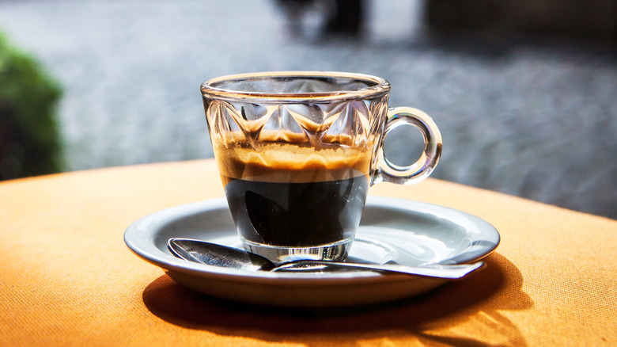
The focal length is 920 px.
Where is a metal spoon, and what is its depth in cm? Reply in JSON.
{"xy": [266, 265], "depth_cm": 30.2}
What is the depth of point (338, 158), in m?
0.314
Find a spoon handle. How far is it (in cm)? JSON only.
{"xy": [396, 268], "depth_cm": 26.6}
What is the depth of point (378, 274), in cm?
26.4
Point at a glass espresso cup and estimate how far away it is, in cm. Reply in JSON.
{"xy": [305, 157], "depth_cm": 31.1}
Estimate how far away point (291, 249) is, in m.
0.318
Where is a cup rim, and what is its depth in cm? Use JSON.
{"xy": [293, 96], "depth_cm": 29.3}
